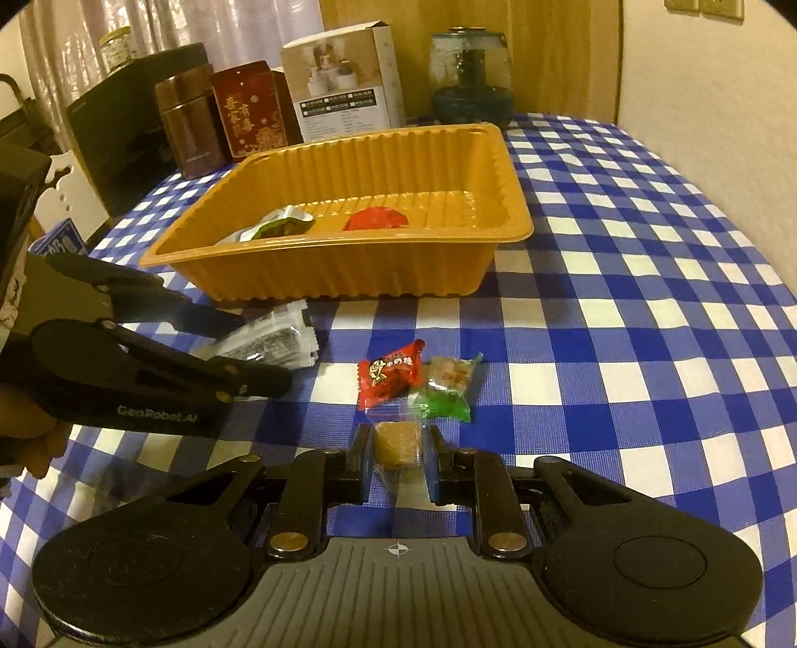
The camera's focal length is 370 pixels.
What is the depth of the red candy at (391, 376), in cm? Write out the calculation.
True size ≈ 2.1 cm
Opposite edges: (384, 356), (398, 394)
Size in pixels = √((398 − 384)² + (394 − 356)²) = 40 px
Depth = focal length × true size ÷ size in pixels = 370 × 2.1 ÷ 40 = 19.4 cm
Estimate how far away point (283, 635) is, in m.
0.036
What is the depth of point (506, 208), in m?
0.198
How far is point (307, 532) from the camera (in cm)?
5.9
